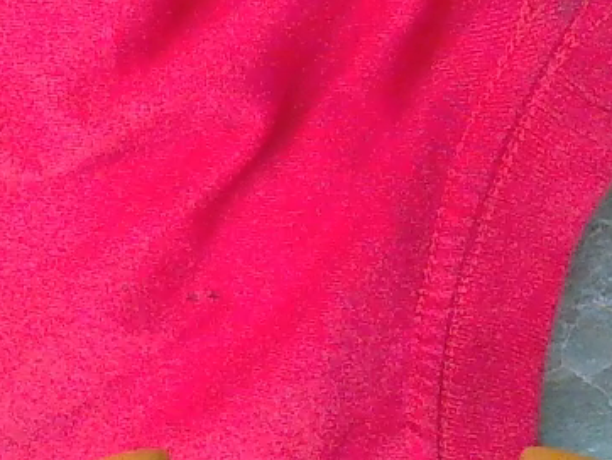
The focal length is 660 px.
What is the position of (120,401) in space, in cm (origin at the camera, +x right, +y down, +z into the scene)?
(-4.5, 4.2, 16.3)

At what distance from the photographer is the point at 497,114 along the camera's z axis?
117mm

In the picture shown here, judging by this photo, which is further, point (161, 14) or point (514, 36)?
point (161, 14)

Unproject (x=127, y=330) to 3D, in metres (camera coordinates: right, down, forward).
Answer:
(-0.042, 0.024, 0.159)

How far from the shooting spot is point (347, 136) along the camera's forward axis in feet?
0.453

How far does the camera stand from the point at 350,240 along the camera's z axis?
14.0cm

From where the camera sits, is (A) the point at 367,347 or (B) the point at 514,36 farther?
(A) the point at 367,347

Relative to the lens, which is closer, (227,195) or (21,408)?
(227,195)

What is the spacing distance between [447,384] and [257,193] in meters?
0.057

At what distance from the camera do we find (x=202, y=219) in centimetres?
14.8

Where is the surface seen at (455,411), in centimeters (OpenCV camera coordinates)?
(3.0, 3.6, 13.0)

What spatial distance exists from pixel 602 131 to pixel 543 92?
1.3cm

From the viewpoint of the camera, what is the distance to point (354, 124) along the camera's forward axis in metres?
0.137

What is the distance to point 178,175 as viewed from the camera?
0.484 ft

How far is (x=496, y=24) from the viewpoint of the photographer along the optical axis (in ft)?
0.395

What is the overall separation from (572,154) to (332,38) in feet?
0.173

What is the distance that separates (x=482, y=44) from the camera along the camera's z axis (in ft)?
0.403

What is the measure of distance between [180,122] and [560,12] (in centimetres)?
7.9

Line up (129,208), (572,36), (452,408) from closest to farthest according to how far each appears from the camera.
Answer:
(572,36)
(452,408)
(129,208)

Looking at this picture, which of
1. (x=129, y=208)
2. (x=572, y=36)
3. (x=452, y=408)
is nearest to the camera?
(x=572, y=36)

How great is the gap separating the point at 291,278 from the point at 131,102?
2.05 inches

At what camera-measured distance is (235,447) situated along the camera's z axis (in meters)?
0.151

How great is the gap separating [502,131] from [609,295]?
0.138 feet
